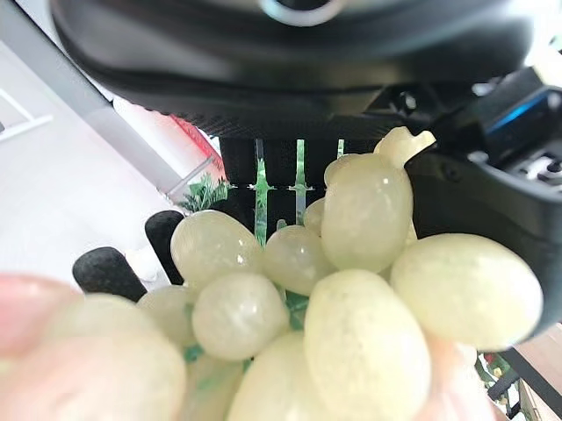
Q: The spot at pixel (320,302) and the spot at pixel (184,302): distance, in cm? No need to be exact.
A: About 4 cm, straight-line.
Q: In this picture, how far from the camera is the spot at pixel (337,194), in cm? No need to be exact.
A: About 7 cm from the camera.
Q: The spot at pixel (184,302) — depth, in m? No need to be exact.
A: The spot at pixel (184,302) sits about 0.08 m away.
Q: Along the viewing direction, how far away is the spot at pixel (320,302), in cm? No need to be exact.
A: It's roughly 6 cm from the lens.
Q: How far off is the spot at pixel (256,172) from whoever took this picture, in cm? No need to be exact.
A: That's 13 cm.
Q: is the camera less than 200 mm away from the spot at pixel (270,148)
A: Yes
